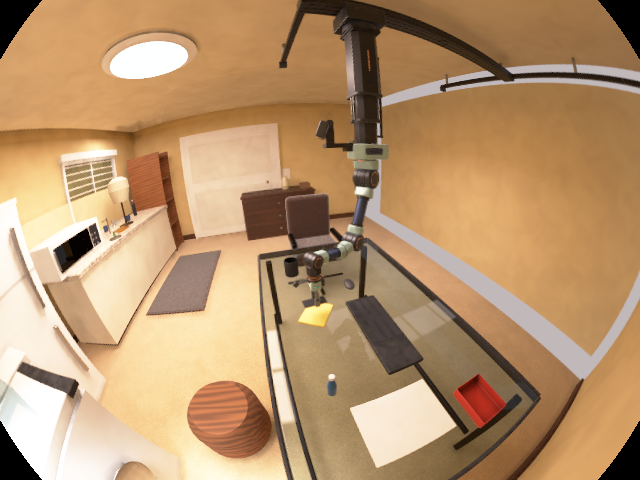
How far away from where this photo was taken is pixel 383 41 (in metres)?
1.319

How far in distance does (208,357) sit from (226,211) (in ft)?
10.568

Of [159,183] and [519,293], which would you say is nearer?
[519,293]

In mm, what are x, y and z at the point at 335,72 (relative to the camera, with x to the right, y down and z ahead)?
(194, -2093, 2211)

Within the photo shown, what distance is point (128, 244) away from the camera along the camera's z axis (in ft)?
6.861

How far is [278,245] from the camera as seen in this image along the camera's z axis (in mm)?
3807

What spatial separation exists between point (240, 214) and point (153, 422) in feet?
12.930

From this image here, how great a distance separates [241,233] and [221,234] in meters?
0.479

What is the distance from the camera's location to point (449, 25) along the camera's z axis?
0.843 metres

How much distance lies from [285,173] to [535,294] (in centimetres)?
472.1

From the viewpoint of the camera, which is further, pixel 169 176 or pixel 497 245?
pixel 169 176

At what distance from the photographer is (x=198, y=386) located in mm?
1317

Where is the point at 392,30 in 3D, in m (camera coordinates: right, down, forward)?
(0.566, -1.636, 1.107)

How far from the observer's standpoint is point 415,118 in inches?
132.93

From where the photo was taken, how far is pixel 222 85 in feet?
7.249

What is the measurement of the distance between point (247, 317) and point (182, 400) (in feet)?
3.656

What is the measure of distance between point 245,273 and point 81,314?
7.441 ft

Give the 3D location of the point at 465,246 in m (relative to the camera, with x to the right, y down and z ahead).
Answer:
(2.215, 0.099, 2.868)

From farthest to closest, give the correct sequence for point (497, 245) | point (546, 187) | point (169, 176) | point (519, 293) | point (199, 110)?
point (169, 176)
point (199, 110)
point (497, 245)
point (519, 293)
point (546, 187)

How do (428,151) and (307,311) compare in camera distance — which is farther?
(428,151)

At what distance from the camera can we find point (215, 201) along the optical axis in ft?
13.426

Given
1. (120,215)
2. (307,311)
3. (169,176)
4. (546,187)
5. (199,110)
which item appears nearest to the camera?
(307,311)

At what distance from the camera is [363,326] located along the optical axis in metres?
1.016
